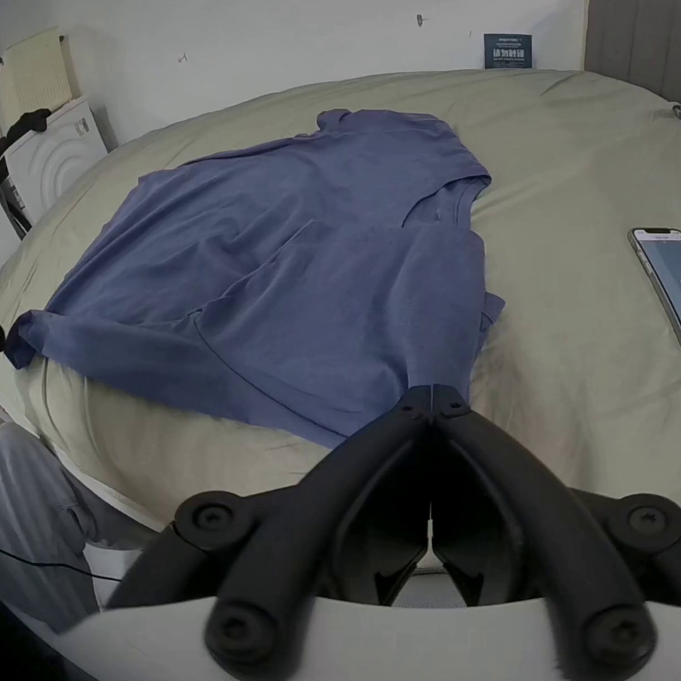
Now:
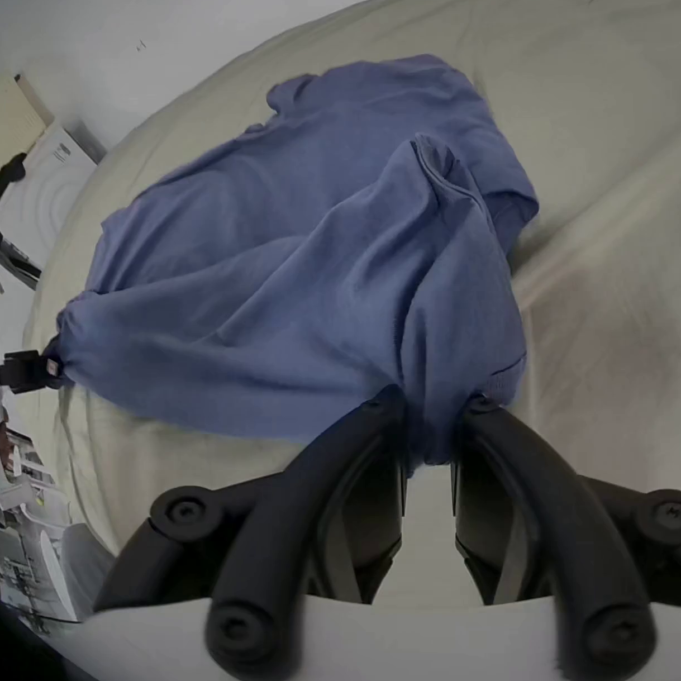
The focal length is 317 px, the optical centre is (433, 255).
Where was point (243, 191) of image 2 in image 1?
[295, 169]
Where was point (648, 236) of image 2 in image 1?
[541, 198]
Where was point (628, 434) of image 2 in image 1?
[527, 272]
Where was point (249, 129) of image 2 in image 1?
[298, 135]
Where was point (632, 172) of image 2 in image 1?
[537, 174]
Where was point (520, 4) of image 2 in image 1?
[494, 92]
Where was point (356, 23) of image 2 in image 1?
[373, 89]
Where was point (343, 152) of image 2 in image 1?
[370, 156]
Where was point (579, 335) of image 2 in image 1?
[497, 231]
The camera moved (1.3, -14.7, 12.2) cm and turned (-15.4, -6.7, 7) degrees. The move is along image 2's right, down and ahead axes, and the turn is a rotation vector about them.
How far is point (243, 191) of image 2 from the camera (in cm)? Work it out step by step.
Same point in image 1: (295, 169)
Lens distortion: too large to triangulate
Depth: about 26.7 cm
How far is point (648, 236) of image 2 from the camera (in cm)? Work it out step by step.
Same point in image 1: (541, 198)
Lens distortion: too large to triangulate
Depth: about 15.7 cm
